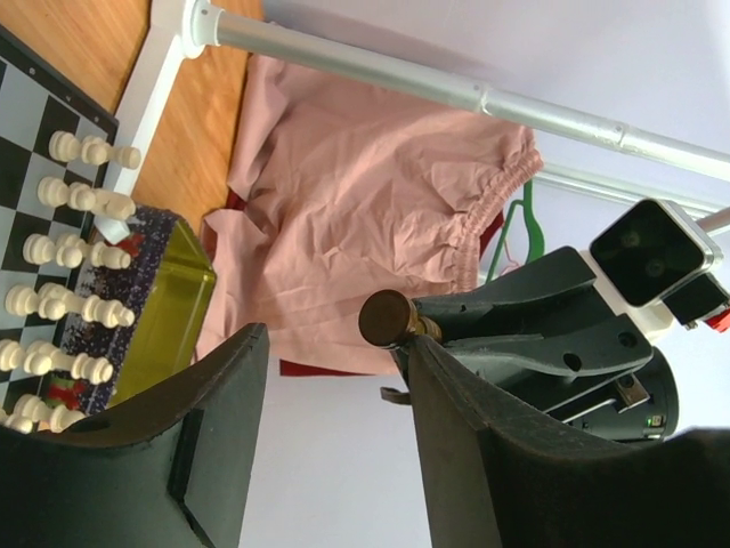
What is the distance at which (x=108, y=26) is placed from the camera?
31.1 centimetres

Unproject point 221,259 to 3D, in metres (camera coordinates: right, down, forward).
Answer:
(-0.190, -0.019, 0.642)

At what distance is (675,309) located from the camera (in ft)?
0.793

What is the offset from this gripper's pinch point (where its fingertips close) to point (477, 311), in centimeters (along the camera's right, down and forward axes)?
(5.1, -0.6, 4.1)

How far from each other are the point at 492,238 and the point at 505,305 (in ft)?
1.969

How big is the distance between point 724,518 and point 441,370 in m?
0.075

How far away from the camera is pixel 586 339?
210 millimetres

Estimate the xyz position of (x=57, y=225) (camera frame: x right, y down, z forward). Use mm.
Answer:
(-182, -29, 279)

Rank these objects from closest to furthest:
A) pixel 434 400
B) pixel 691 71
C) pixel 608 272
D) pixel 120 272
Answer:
pixel 434 400 → pixel 608 272 → pixel 120 272 → pixel 691 71

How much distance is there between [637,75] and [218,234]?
1.918ft

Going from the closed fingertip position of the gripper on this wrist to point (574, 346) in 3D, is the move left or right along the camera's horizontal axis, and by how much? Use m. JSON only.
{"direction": "right", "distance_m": 0.094}

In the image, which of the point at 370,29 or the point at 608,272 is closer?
the point at 608,272

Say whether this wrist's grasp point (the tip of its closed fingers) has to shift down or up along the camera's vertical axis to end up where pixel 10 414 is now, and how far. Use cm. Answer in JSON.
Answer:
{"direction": "down", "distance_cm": 5.6}

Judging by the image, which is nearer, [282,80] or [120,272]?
[120,272]

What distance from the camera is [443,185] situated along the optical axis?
2.269 feet

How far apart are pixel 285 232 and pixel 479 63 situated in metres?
0.359

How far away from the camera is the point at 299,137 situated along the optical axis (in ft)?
2.201

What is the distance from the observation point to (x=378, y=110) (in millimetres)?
680

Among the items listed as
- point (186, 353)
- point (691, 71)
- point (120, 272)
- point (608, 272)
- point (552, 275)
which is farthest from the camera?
point (691, 71)

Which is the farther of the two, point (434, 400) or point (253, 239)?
point (253, 239)

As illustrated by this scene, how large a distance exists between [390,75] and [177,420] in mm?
367

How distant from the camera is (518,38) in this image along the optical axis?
63.6 centimetres

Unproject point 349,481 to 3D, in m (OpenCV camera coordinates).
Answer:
(-0.027, 0.355, 0.839)

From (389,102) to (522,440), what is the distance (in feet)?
2.190

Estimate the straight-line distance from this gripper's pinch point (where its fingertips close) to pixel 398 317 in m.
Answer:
0.020

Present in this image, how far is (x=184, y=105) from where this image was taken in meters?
0.458

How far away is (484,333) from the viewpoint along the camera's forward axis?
0.677 ft
